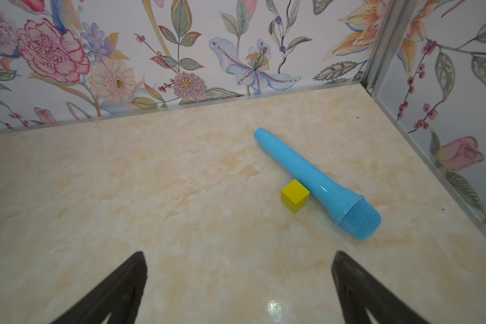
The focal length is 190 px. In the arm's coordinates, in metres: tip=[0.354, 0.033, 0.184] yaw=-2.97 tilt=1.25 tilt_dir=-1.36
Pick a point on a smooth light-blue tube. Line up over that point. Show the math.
Smooth light-blue tube: pixel (336, 197)
Where the gripper would land: (257, 318)
Error right in the picture: about 0.115 m
Error up in the picture: about 0.112 m
Picture right, in the arm's axes = (cos(yaw), sin(yaw)) = (cos(-2.97), sin(-2.97)) = (-0.985, -0.171)
Picture up, in the arm's axes = (-sin(yaw), cos(yaw)) = (0.171, -0.985)
Move = error right * picture right + error up * picture up = 0.115 * (-0.985, -0.171) + 0.112 * (0.171, -0.985) = (-0.094, -0.130) m
Goal = tip + move = (0.354, 0.033) + (-0.094, -0.130) = (0.260, -0.097) m
Length of the move = sqrt((-0.094)^2 + (-0.130)^2) = 0.160 m
Lined up already (within 0.02 m)? 0.160 >= 0.02, so no
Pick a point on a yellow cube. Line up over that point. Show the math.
Yellow cube: pixel (295, 194)
Where the gripper would land: (257, 318)
Error right in the picture: about 0.065 m
Error up in the picture: about 0.130 m
Picture right, in the arm's axes = (cos(yaw), sin(yaw)) = (cos(-2.97), sin(-2.97)) = (-0.985, -0.171)
Picture up, in the arm's axes = (-sin(yaw), cos(yaw)) = (0.171, -0.985)
Move = error right * picture right + error up * picture up = 0.065 * (-0.985, -0.171) + 0.130 * (0.171, -0.985) = (-0.042, -0.139) m
Goal = tip + move = (0.354, 0.033) + (-0.042, -0.139) = (0.312, -0.106) m
Length of the move = sqrt((-0.042)^2 + (-0.139)^2) = 0.145 m
Lined up already (within 0.02 m)? 0.145 >= 0.02, so no
